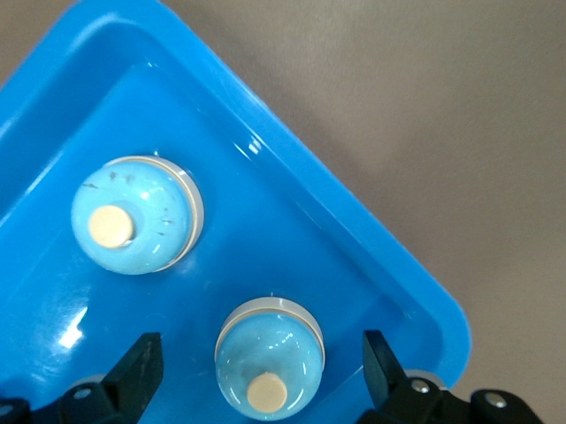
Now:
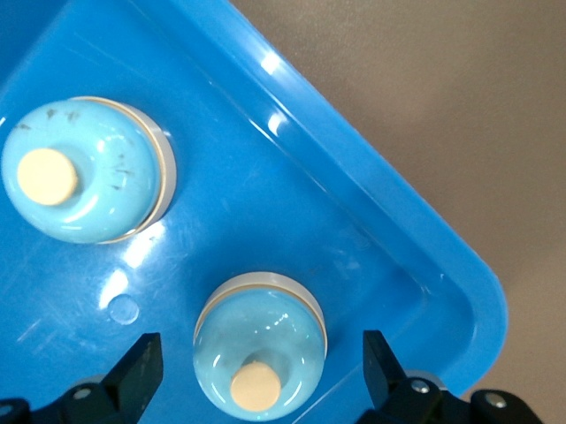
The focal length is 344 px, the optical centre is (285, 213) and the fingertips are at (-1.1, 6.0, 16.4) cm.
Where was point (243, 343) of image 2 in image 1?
[257, 357]
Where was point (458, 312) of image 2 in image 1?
[431, 332]
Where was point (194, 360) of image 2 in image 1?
[216, 370]
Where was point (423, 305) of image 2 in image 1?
[404, 325]
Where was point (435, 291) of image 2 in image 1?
[412, 316]
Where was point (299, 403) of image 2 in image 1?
[301, 407]
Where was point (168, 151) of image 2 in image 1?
[198, 198]
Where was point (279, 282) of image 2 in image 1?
[285, 306]
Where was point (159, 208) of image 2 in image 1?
[191, 244]
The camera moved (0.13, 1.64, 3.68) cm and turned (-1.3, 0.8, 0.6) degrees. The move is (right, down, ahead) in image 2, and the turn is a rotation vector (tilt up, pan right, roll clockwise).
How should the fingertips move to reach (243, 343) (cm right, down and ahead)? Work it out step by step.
Match in image 1: (257, 357)
Lens distortion: small
With the camera's turn undone = (257, 357) rotated by (1.3, -0.8, -0.6) degrees = (254, 348)
Parallax in x = 254 - 243 = 11 px
Pixels from centre = 254 - 285 = -31 px
Depth = (focal length * move right - pixels from centre * move ahead) / parallax = (344 * 0.13 - (-31) * 3.68) / 11 = (44.72 - (-114.08)) / 11 = 158.8 / 11 = 14.4 cm
Right of the camera = (x - centre x) * depth / focal length = (243 - 285) * 14.4 / 344 = -1.8 cm
Down from the camera = (y - centre y) * depth / focal length = (343 - 213) * 14.4 / 344 = 5.4 cm
Offset = (right, down, depth) - fingertips = (-1.8, 5.4, 14.4) - (-1.1, 6.0, 16.4) = (-0.7, -0.6, -2.0) cm
Would the fingertips close on that exact spot? yes
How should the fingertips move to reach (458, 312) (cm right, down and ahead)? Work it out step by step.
Match in image 1: (431, 332)
Lens distortion: small
With the camera's turn undone = (431, 332) rotated by (1.3, -0.8, -0.6) degrees = (425, 321)
Parallax in x = 425 - 458 = -33 px
Pixels from centre = 425 - 285 = 140 px
Depth = (focal length * move right - pixels from centre * move ahead) / parallax = (344 * 0.13 - 140 * 3.68) / (-33) = (44.72 - 515.2) / (-33) = -470.48 / (-33) = 14.3 cm
Right of the camera ≈ 7.4 cm
Down from the camera ≈ 4.1 cm
Offset = (right, down, depth) - fingertips = (7.4, 4.1, 14.3) - (-1.1, 6.0, 16.4) = (8.5, -1.9, -2.1) cm
Would the fingertips close on that exact spot? no
